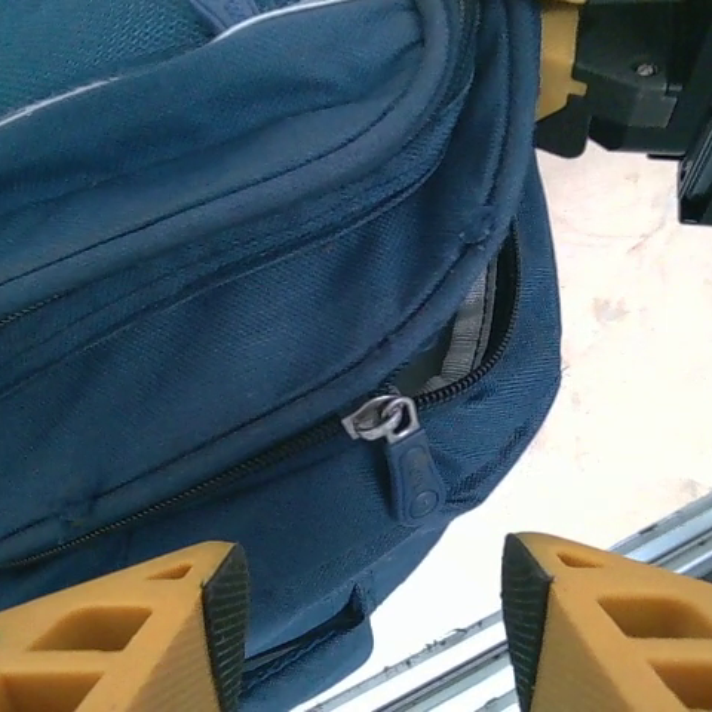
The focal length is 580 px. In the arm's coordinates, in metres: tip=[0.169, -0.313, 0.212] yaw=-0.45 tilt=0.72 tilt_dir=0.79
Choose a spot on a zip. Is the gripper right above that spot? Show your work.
Zip: at (300, 444)
Spot straight below the gripper: (322, 541)
Error right in the image ≈ -0.008 m
Error up in the image ≈ 0.021 m
Image right, in the arm's axes = (cos(yaw), sin(yaw)) = (cos(-0.45), sin(-0.45)) = (0.900, -0.435)
Image up, in the arm's axes = (-sin(yaw), cos(yaw)) = (0.435, 0.900)
Move = error right × image right + error up × image up = -0.008 × (0.900, -0.435) + 0.021 × (0.435, 0.900) = (0.002, 0.022) m
Goal = tip + move = (0.169, -0.313) + (0.002, 0.022) = (0.171, -0.291) m
Distance to move = √(0.002² + 0.022²) = 0.022 m
Lined up (within 0.02 m)? 0.022 ≥ 0.02, so no
